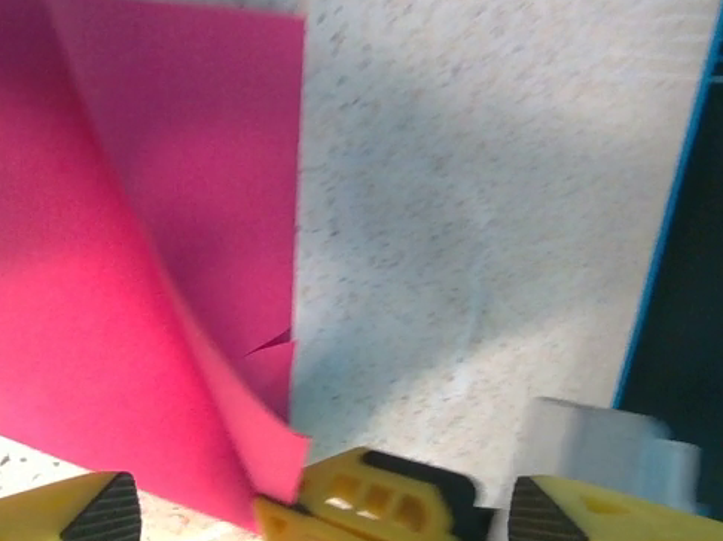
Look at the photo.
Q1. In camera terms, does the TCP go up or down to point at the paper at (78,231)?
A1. up

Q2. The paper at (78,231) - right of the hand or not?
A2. No

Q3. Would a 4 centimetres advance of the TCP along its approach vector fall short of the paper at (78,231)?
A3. Yes

